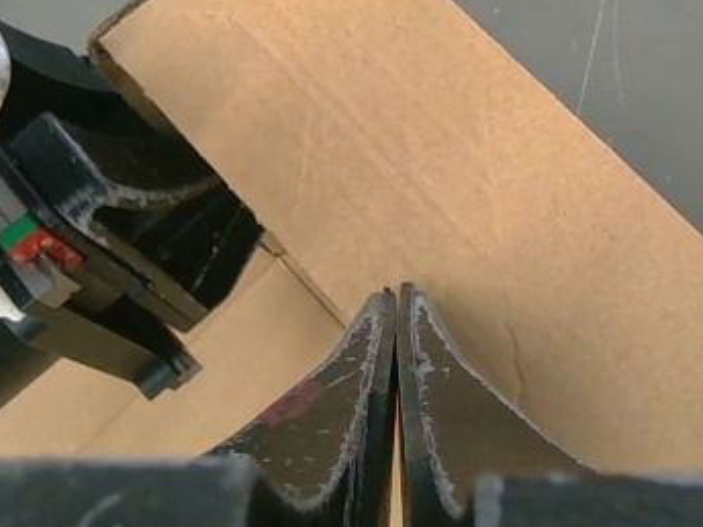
What's the camera's distance to the spot at pixel (597, 309)? Answer in cm.
14.6 cm.
Along the viewing direction, how far away is the spot at pixel (530, 395)? Answer in cm.
14.5 cm.
What is the depth value of the spot at pixel (638, 338)? Answer in cm.
14.4 cm.
If I'm looking through this camera, how far away is the spot at pixel (628, 319)? Answer in cm.
14.5 cm.
